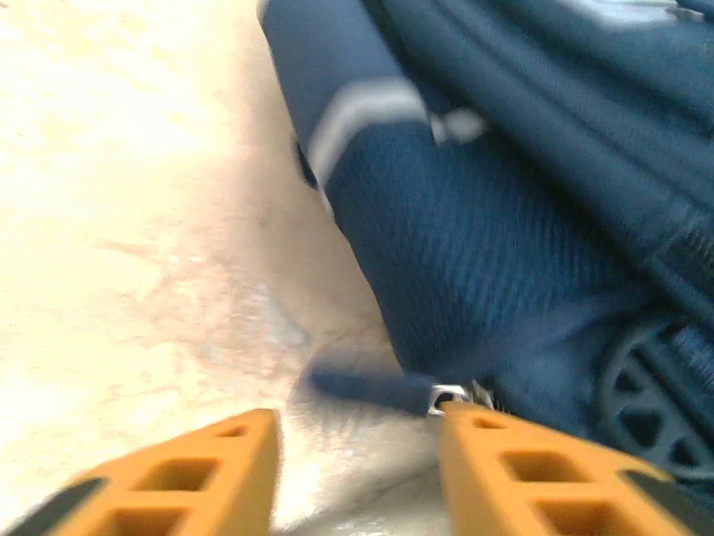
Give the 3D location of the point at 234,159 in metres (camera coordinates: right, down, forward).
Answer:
(-0.053, -0.048, 0.196)

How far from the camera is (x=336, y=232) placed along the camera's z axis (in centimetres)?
20.3

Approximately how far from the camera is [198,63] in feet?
0.658

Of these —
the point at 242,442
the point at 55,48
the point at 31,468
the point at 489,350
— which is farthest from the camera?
the point at 55,48

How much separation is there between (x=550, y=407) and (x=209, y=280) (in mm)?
137

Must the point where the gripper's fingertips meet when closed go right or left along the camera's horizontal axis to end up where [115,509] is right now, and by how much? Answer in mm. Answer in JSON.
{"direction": "left", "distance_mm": 33}

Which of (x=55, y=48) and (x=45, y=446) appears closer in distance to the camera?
(x=45, y=446)

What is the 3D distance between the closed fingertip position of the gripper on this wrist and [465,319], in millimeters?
36

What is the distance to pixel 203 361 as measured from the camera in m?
0.175

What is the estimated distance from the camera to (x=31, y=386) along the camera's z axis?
0.511ft

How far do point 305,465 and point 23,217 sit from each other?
0.148 m

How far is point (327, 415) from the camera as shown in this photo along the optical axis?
0.185 meters

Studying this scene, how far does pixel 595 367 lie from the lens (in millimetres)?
101

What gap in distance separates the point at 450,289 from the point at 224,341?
0.107 metres

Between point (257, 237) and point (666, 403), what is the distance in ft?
0.505

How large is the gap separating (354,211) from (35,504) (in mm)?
149

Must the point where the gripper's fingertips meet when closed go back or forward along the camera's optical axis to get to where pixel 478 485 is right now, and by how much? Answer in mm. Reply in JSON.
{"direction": "back", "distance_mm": 28}

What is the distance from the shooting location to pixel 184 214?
184mm

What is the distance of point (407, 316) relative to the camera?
0.118 metres

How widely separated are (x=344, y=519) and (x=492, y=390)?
114 mm

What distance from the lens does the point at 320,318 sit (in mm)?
193

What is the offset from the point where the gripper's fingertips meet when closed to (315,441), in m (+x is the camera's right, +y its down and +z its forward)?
(-0.016, 0.040, 0.088)

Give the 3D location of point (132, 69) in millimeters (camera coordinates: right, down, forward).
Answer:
(-98, -87, 191)

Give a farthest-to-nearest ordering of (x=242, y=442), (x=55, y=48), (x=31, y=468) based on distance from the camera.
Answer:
(x=55, y=48) > (x=31, y=468) > (x=242, y=442)

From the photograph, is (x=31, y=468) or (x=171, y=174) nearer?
(x=31, y=468)

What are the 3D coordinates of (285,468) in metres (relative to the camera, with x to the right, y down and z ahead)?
(-0.027, 0.082, 0.176)
